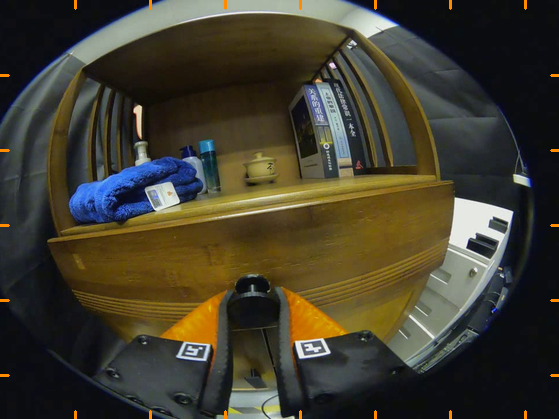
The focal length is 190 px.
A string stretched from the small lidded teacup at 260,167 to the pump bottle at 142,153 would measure 0.311 metres.
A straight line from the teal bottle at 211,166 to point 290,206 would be 0.339 metres long.
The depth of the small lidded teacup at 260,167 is 0.445 metres.
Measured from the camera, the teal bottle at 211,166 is 0.431 metres away.
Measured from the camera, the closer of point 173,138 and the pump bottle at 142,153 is the pump bottle at 142,153.
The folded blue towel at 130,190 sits 0.160 metres from the camera.
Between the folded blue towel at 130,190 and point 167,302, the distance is 0.147 metres.
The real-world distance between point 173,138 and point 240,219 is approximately 0.492 metres.
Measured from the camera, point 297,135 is 0.484 metres away.
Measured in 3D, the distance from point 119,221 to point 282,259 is 0.174 metres.
